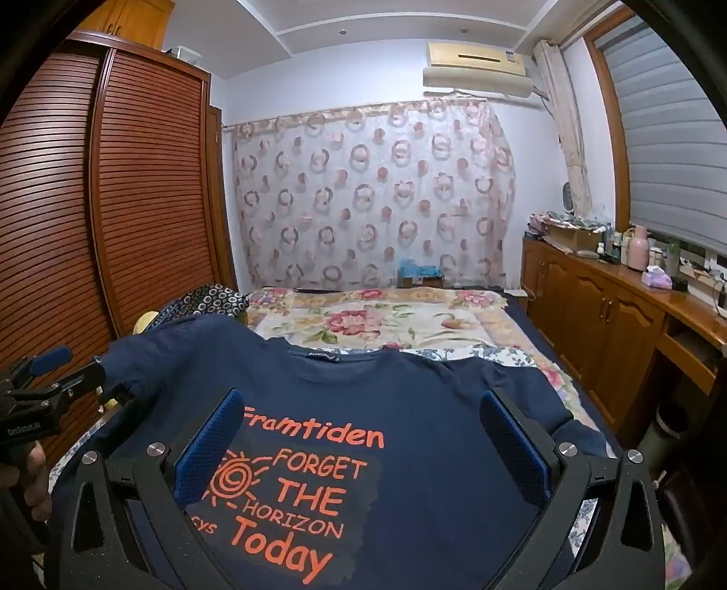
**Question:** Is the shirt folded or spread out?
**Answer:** The shirt is spread out flat.

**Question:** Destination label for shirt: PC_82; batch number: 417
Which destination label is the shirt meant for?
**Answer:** PC_82

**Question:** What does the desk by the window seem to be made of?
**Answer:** Brown wood

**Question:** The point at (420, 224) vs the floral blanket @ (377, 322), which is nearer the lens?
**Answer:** floral blanket @ (377, 322)

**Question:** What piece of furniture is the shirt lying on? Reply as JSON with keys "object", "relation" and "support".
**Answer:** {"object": "shirt", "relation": "on", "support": "bed"}

